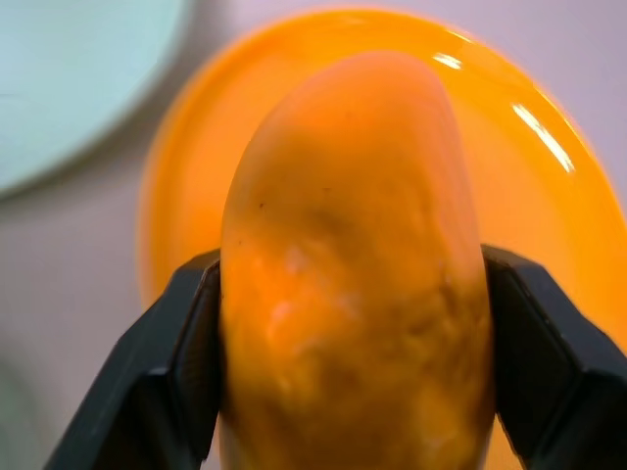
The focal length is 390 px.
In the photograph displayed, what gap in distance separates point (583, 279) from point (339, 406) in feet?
0.55

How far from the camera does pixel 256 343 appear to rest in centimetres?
6.5

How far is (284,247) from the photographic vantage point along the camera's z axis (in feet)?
0.22

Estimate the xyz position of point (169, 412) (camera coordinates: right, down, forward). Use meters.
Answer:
(-0.021, 0.028, 0.059)

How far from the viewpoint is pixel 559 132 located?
18.9 centimetres

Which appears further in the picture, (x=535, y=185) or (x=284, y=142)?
(x=535, y=185)

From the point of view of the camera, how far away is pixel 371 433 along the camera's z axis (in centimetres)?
6.0

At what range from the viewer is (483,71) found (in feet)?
0.62

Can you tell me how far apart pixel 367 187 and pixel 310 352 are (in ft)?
0.10

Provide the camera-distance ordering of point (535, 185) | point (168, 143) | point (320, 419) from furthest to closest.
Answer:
point (535, 185)
point (168, 143)
point (320, 419)

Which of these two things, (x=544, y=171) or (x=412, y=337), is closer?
(x=412, y=337)

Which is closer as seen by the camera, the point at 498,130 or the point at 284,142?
the point at 284,142

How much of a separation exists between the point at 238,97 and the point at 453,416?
0.12 m

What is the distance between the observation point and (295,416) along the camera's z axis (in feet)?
0.20

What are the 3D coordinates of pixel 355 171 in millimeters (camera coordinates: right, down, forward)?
(8, -11, 68)

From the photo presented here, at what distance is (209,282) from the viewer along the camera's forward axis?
7.3cm

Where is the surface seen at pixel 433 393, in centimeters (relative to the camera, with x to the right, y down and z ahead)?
(2.0, 2.6, 6.3)

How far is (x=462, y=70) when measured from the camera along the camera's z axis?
187 mm

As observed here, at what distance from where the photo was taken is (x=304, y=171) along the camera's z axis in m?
0.07

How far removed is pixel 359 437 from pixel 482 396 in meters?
0.03

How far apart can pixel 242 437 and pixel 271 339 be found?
0.02 metres

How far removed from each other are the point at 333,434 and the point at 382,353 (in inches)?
0.58

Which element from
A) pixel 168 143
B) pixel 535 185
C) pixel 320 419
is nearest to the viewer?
pixel 320 419
